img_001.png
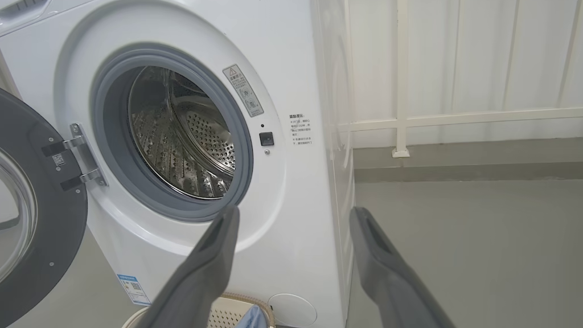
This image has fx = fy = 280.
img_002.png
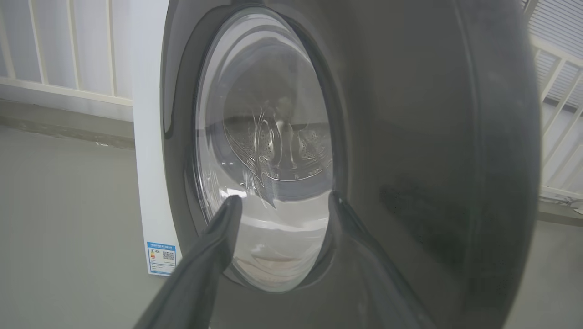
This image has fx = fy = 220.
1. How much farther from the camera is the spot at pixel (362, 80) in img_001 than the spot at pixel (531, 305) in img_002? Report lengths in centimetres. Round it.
55 cm.
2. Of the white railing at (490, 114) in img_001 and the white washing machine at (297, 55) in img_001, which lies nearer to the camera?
The white washing machine.
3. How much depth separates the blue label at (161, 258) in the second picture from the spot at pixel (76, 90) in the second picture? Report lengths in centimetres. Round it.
63 cm.
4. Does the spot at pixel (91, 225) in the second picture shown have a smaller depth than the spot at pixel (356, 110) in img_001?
Yes.
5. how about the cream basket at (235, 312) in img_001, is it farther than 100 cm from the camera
No.
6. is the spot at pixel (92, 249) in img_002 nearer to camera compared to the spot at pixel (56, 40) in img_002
Yes.
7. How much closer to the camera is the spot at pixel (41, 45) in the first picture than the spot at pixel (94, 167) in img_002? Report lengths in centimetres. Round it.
51 cm.
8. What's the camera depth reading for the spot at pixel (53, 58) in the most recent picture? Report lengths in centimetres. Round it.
111 cm.
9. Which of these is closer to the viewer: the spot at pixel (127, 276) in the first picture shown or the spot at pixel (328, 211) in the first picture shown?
The spot at pixel (328, 211) in the first picture shown.
